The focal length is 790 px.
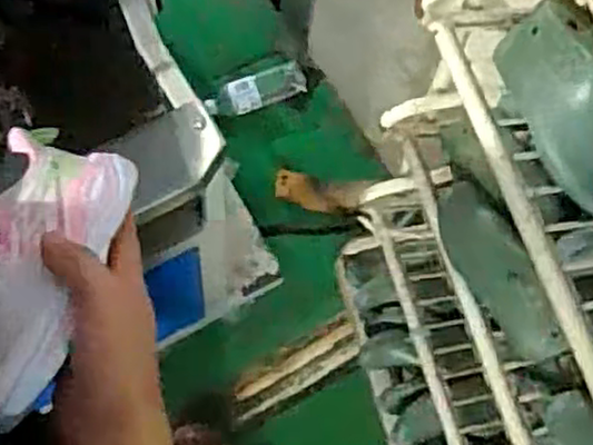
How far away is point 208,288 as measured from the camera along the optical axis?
1227 millimetres

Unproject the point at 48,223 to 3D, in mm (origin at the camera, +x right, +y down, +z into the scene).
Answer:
(-161, -1, 515)

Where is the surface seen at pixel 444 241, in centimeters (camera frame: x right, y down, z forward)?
(14.5, 1.6, 80.6)

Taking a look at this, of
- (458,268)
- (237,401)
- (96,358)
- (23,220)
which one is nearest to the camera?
(96,358)

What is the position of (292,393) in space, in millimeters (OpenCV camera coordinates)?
(-10, 294, 1477)

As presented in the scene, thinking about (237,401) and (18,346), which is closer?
(18,346)

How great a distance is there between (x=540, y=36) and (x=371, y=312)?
626mm

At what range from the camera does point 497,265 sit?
775 mm

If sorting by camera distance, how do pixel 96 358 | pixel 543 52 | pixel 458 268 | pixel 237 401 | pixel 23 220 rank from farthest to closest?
pixel 237 401
pixel 458 268
pixel 543 52
pixel 23 220
pixel 96 358

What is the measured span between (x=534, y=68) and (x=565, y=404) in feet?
1.03

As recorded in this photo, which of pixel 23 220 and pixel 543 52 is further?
pixel 543 52

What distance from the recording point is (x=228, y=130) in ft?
5.27

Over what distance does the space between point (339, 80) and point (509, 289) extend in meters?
1.17

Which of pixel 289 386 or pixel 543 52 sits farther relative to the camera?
pixel 289 386

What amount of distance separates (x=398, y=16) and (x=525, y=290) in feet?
3.31

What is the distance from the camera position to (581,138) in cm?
60.6

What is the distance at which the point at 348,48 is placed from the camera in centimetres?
180.6

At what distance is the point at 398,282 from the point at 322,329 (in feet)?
1.61

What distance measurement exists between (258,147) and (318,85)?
183 mm

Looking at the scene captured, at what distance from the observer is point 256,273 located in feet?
4.51

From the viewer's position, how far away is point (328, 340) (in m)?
1.50

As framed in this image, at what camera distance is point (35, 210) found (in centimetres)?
51.7

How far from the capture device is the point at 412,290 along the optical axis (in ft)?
3.39
